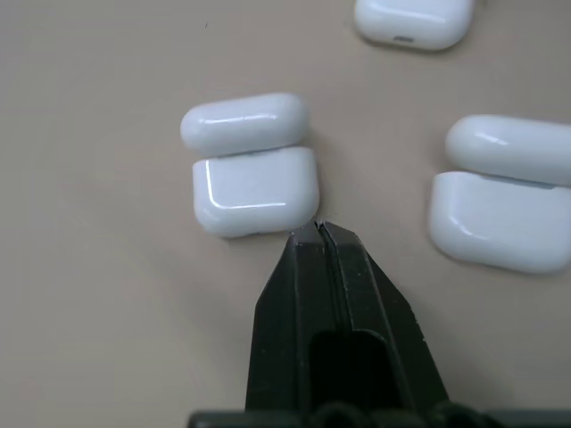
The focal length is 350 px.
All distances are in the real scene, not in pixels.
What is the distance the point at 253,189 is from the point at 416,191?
5.7cm

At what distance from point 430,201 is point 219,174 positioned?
0.239ft

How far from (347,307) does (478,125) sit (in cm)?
8.0

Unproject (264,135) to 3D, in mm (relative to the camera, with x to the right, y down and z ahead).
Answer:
(-6, -25, 111)

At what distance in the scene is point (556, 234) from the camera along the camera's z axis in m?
0.101

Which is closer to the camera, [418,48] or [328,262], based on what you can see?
[328,262]

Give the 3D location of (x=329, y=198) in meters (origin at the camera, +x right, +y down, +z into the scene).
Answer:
(0.016, -0.006, 0.127)

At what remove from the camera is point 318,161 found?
0.432ft

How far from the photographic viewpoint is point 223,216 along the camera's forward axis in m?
0.114

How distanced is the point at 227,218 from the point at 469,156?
79mm

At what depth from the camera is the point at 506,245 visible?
0.340 ft

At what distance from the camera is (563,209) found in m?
0.103

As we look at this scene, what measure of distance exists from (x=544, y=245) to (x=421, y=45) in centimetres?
8.5

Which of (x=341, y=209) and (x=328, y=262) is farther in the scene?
(x=341, y=209)

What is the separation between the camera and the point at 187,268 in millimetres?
125

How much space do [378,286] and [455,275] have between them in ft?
0.199

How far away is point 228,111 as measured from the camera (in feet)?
0.365

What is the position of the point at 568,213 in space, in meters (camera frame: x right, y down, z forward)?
(0.084, -0.001, 0.102)

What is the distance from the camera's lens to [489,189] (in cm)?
10.9

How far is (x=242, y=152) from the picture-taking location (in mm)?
117
